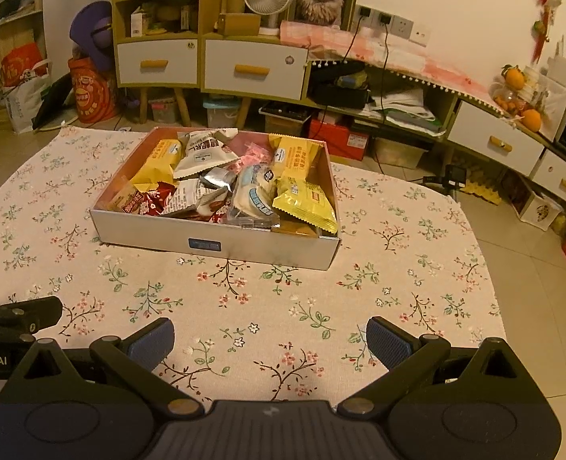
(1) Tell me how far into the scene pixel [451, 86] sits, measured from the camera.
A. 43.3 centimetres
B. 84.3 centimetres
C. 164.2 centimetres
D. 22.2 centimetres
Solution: B. 84.3 centimetres
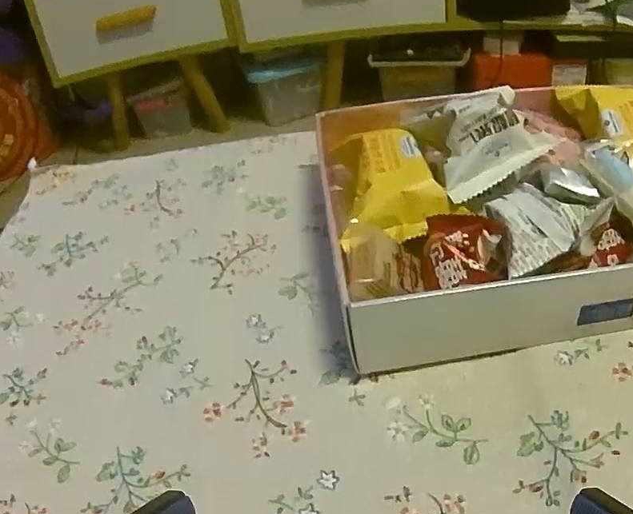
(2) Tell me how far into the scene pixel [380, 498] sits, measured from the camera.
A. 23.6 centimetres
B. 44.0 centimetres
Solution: A. 23.6 centimetres
